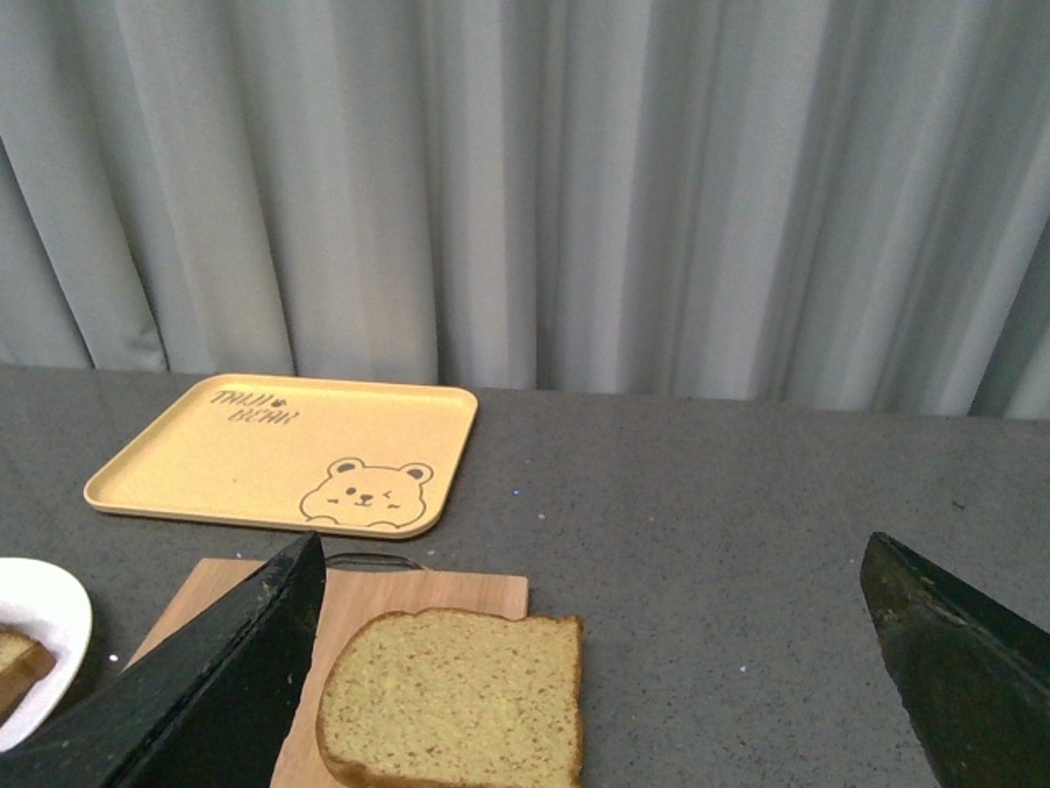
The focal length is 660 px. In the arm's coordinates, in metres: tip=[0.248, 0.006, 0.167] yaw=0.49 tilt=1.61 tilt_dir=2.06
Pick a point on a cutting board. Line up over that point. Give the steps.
Cutting board: pixel (355, 595)
Where the gripper would land: below the image
Error right in the image ≈ -0.130 m
Error up in the image ≈ 0.256 m
Image right, in the arm's axes = (cos(yaw), sin(yaw)) = (cos(0.49), sin(0.49)) = (0.882, 0.471)
Image up, in the arm's axes = (-sin(yaw), cos(yaw)) = (-0.471, 0.882)
Move = error right × image right + error up × image up = -0.130 × (0.882, 0.471) + 0.256 × (-0.471, 0.882) = (-0.235, 0.165) m
Target = tip + move = (0.248, 0.006) + (-0.235, 0.165) = (0.013, 0.171) m
Distance to move = √((-0.235)² + 0.165²) = 0.287 m
Lined up before the move (within 0.02 m)? 0.287 ≥ 0.02, so no
